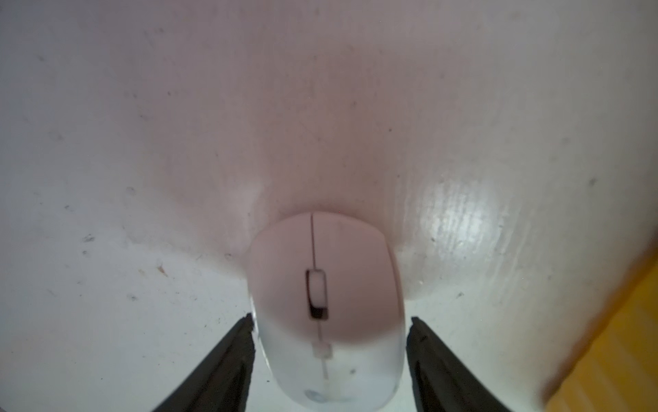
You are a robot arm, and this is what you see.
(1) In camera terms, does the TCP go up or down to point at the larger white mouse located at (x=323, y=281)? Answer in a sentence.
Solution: Pointing the TCP at the larger white mouse means moving it in the image up.
